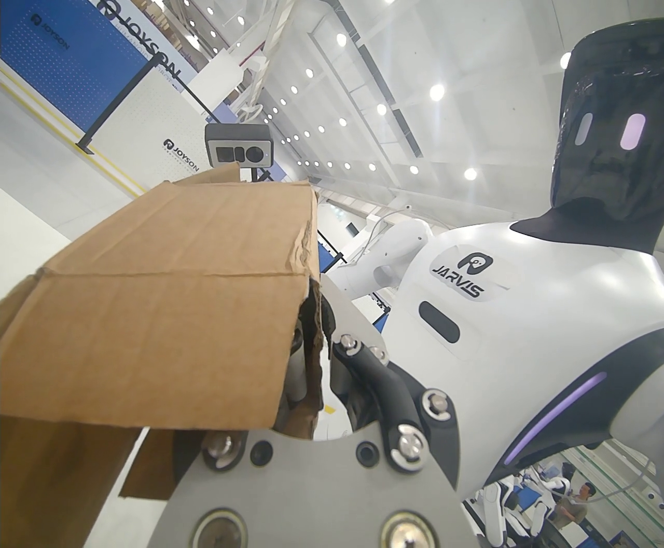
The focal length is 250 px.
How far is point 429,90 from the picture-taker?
4.456 meters

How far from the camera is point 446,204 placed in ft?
19.331

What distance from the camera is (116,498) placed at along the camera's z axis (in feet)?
0.927

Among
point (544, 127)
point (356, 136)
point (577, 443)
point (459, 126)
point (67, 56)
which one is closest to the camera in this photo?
point (577, 443)

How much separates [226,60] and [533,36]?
5.127 metres

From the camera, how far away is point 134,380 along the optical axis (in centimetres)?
6.0

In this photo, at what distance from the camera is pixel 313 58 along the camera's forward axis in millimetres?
5336

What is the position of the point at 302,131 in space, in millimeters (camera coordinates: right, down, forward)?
(-448, -4463, 7424)

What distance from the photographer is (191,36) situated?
478.9cm

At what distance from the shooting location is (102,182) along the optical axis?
2.123 meters

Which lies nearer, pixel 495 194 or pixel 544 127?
pixel 544 127

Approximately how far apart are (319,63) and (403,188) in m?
3.528

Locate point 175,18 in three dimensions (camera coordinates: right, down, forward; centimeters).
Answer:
(-283.8, -517.7, 446.3)

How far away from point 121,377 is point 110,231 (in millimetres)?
67

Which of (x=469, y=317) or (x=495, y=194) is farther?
(x=495, y=194)

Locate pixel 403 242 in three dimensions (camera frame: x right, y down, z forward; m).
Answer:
(0.163, -0.067, 0.466)

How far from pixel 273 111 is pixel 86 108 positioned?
6.142m

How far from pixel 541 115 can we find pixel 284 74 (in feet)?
19.533

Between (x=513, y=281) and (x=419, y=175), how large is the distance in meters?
6.731

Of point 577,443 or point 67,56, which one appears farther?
point 67,56

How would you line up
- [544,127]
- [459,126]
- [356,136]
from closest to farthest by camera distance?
[544,127]
[459,126]
[356,136]

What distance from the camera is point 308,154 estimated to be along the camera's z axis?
25.335 feet

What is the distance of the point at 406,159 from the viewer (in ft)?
19.595
